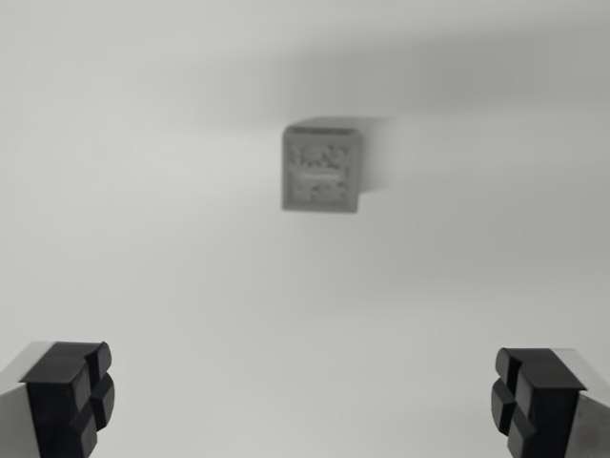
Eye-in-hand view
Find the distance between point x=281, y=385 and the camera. About 45 centimeters
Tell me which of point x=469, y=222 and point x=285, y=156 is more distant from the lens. Point x=469, y=222
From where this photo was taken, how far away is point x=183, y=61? About 37 centimeters
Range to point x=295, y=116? About 38 centimeters
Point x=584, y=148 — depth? About 38 centimeters
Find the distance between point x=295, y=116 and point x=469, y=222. About 16 centimeters
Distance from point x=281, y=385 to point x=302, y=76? About 27 centimeters
